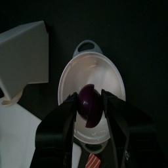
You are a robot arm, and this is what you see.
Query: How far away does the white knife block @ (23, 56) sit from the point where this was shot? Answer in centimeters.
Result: Approx. 17.5 centimetres.
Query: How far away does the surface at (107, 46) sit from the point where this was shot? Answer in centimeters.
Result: Approx. 20.9 centimetres.
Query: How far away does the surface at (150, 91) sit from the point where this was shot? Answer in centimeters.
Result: Approx. 19.2 centimetres.
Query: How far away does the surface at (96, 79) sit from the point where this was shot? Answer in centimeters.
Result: Approx. 21.1 centimetres.
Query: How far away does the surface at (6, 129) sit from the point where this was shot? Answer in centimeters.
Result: Approx. 29.1 centimetres.
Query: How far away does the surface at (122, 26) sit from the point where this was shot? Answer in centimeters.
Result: Approx. 19.9 centimetres.
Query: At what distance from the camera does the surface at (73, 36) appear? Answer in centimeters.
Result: Approx. 22.6 centimetres.
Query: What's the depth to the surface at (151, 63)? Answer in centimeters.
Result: Approx. 18.9 centimetres.
